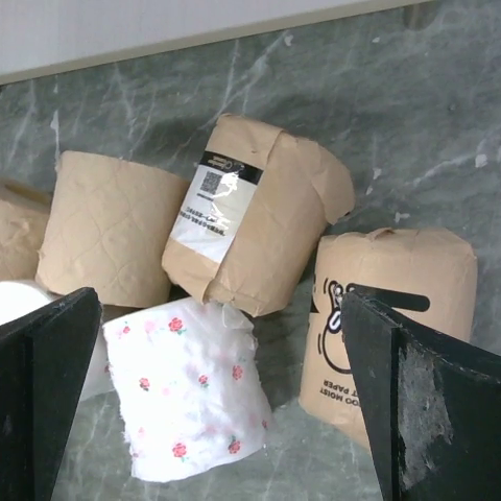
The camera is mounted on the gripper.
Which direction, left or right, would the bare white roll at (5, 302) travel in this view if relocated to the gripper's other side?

right

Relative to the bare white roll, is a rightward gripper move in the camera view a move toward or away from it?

away from

